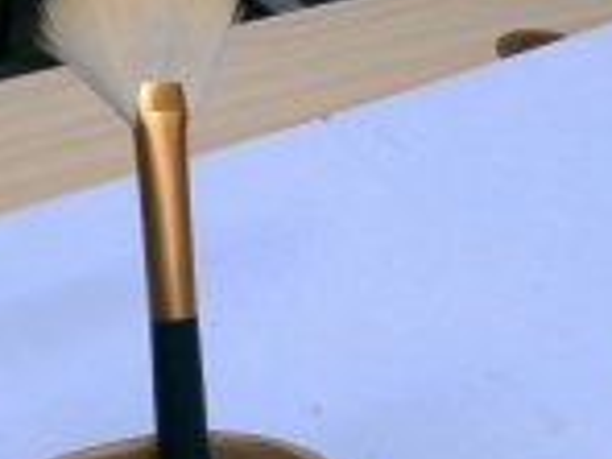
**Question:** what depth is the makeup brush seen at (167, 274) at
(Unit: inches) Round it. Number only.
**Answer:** 5

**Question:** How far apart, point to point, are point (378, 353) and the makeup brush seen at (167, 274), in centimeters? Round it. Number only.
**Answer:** 14

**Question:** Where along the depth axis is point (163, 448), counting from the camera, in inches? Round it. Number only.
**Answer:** 5

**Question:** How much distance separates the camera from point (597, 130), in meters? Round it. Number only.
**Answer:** 0.36

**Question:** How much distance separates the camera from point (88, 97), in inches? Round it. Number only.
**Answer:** 14

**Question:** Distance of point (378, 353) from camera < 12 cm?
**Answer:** no

